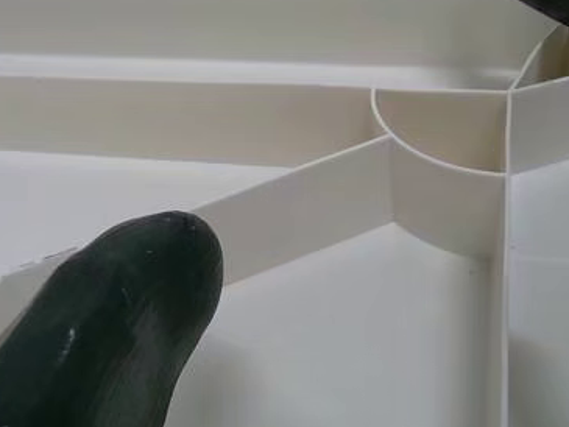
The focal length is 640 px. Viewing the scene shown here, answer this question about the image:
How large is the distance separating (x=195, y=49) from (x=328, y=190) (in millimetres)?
85

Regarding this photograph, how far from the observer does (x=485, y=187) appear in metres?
0.154

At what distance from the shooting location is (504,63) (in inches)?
7.42

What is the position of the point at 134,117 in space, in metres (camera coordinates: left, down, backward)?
(0.047, -0.030, -0.204)

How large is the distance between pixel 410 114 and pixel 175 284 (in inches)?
4.28

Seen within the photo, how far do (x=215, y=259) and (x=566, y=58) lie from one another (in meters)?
0.135

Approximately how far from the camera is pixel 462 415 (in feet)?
0.416

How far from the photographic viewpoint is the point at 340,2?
0.655 ft

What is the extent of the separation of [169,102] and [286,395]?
0.100 metres

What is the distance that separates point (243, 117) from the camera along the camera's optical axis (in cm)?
19.2

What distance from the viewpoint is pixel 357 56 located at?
0.205m

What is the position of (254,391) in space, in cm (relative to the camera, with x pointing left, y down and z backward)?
(0.6, 3.9, -14.1)

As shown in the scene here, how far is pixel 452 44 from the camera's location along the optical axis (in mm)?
194

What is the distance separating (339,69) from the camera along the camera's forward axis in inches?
8.12

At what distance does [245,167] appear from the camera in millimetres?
198

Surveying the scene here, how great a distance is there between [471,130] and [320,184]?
47 millimetres

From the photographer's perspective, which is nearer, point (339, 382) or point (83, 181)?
point (339, 382)

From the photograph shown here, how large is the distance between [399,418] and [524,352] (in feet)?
0.102

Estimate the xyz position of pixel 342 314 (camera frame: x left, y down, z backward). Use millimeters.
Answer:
(-14, 24, -153)

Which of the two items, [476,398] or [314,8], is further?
[314,8]
